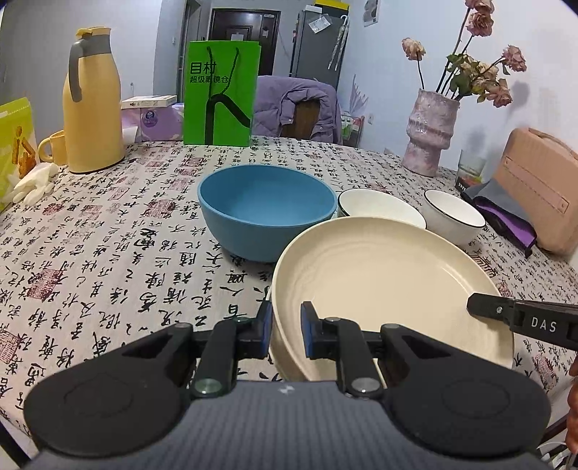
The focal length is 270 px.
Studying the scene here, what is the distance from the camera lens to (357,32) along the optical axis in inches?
84.10

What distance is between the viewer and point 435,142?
633mm

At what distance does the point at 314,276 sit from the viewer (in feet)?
0.684

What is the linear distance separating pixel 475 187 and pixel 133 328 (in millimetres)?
755

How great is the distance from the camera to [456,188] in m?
0.672

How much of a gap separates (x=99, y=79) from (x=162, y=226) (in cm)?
36.9

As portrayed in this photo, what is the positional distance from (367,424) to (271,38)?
523.9 cm

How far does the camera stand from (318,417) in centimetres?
4.9

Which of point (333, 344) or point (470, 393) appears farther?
point (333, 344)

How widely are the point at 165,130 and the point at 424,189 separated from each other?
693 mm

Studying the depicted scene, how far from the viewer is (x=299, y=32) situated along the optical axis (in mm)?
2452

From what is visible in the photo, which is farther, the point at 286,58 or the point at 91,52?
the point at 286,58

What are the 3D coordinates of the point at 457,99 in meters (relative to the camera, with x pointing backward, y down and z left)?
(-0.576, -0.399, -0.479)

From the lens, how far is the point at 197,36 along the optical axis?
3269 mm

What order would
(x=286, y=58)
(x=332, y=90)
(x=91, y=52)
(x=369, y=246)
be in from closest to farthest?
(x=369, y=246) → (x=91, y=52) → (x=332, y=90) → (x=286, y=58)

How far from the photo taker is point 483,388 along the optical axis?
0.155 feet

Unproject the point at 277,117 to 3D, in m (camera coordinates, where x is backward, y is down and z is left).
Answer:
(-1.246, -0.611, 0.049)

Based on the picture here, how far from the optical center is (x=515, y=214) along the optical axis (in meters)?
0.439

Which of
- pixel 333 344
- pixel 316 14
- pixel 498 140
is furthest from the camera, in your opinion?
pixel 316 14

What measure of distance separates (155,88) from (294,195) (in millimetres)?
2934

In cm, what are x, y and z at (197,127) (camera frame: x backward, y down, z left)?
(-62.3, -29.1, 23.2)

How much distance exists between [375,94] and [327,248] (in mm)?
2101

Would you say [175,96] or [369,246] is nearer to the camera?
[369,246]
